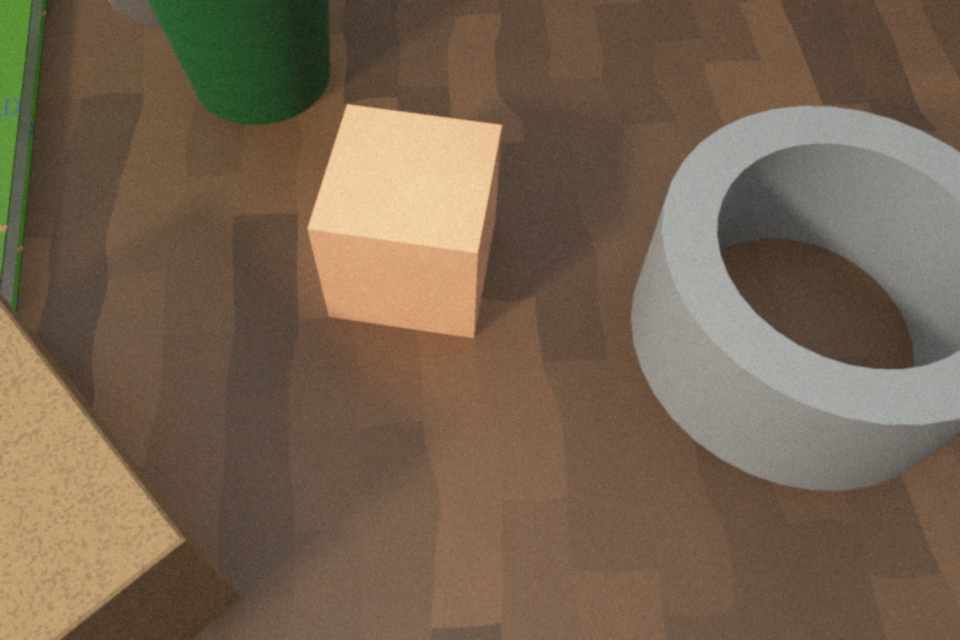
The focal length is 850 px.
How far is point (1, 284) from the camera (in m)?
0.268
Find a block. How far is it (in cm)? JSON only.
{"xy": [407, 219], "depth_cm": 23.7}
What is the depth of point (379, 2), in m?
0.352
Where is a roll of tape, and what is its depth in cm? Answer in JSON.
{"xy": [754, 371], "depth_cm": 21.5}
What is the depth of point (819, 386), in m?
0.213
